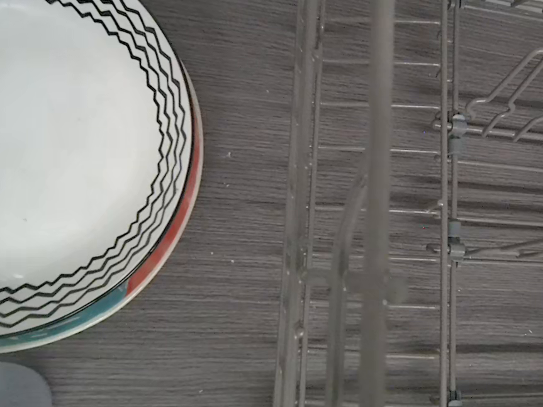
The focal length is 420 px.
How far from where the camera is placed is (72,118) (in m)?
0.295

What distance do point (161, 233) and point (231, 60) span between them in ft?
0.472

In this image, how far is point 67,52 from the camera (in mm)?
293

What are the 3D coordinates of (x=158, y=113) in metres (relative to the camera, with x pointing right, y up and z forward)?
(-0.065, 0.051, 0.279)

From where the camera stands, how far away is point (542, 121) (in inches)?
12.74

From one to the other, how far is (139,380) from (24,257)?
3.89 inches

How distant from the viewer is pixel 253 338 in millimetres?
302

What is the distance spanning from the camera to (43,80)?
295 millimetres

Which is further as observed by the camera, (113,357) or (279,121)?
(279,121)

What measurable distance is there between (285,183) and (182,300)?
4.10 inches

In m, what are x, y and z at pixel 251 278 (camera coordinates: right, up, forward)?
(-0.011, -0.050, 0.308)

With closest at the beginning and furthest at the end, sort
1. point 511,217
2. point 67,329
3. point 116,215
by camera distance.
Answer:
1. point 67,329
2. point 116,215
3. point 511,217

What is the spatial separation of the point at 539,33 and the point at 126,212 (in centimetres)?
36.5

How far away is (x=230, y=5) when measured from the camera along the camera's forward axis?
0.337 metres

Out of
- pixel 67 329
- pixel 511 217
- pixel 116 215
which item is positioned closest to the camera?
pixel 67 329

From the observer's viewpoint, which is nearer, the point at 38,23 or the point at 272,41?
the point at 38,23

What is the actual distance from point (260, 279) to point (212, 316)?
0.129 feet

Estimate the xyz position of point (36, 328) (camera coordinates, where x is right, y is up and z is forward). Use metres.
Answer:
(-0.117, -0.061, 0.249)

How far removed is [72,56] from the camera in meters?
0.293

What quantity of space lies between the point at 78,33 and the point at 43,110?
49mm

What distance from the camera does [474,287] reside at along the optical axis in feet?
1.006

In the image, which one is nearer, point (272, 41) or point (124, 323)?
point (124, 323)

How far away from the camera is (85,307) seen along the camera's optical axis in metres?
0.252
